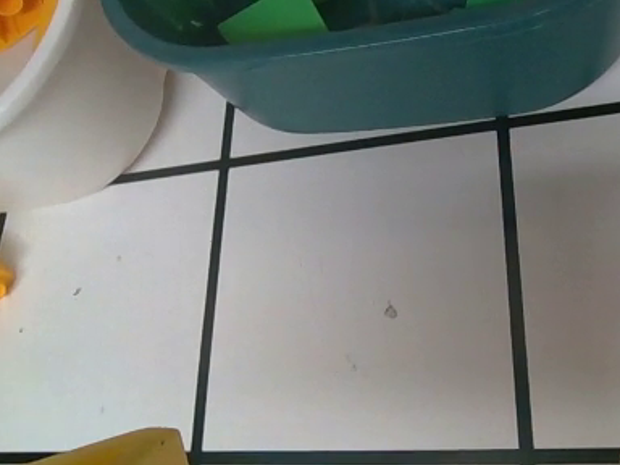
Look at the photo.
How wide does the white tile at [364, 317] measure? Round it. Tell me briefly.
About 4 inches across.
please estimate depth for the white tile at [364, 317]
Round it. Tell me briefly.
I'd estimate 8 inches.
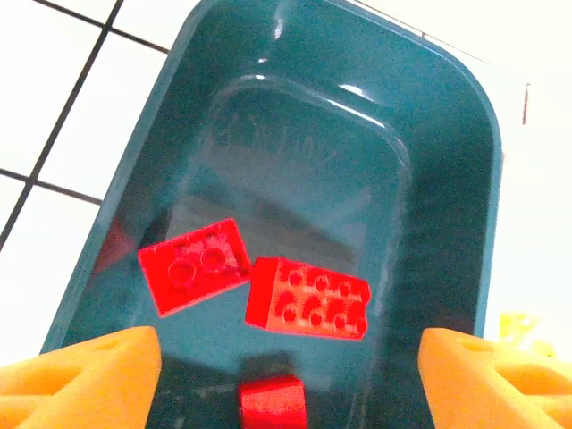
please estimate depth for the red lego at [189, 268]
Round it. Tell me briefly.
I'd estimate 7 inches.
